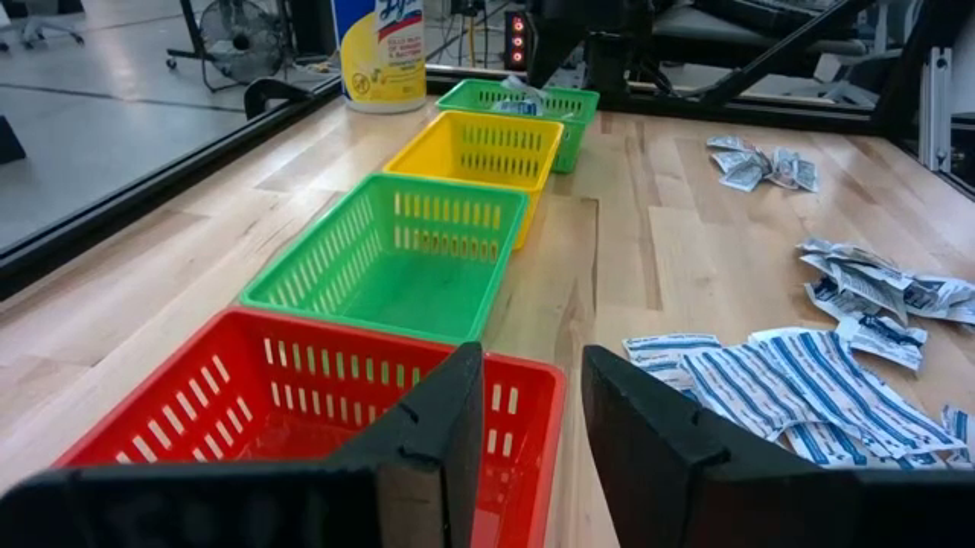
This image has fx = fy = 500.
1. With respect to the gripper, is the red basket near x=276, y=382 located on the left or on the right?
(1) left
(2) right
(1)
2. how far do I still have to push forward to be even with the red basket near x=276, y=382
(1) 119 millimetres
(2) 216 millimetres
(1)
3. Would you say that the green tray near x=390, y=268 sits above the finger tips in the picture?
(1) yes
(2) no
(1)
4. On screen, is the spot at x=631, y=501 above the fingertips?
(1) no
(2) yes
(1)
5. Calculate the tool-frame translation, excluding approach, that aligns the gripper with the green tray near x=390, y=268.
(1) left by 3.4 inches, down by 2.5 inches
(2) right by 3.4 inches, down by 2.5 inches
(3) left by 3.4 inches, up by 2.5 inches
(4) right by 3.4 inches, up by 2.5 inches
(1)
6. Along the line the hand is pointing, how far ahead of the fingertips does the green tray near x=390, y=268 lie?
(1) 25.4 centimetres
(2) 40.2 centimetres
(1)
